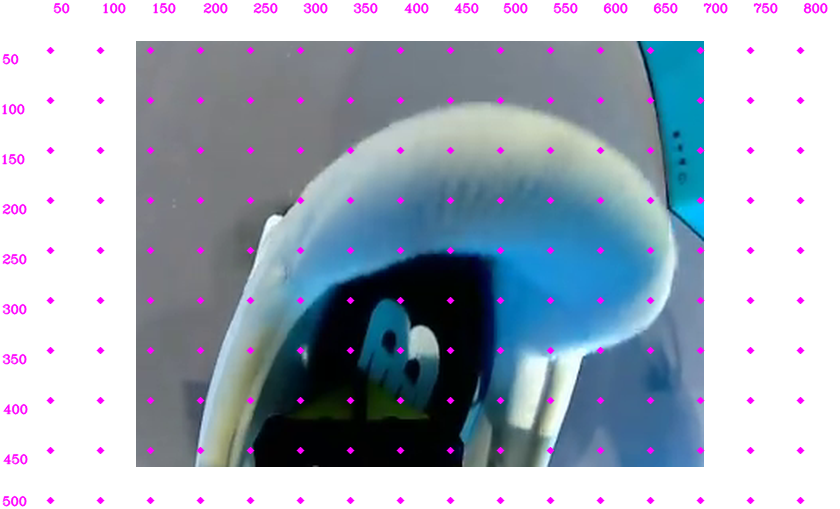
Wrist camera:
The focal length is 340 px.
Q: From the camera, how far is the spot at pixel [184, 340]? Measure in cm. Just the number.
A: 10.9
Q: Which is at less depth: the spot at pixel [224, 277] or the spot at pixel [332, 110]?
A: spot at pixel [224, 277]
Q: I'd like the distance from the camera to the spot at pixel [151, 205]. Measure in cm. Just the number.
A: 10.8
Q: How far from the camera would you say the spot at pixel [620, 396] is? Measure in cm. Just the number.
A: 18.9
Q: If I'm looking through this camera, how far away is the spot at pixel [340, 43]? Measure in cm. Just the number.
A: 14.2
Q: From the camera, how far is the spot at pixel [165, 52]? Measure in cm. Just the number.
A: 11.1
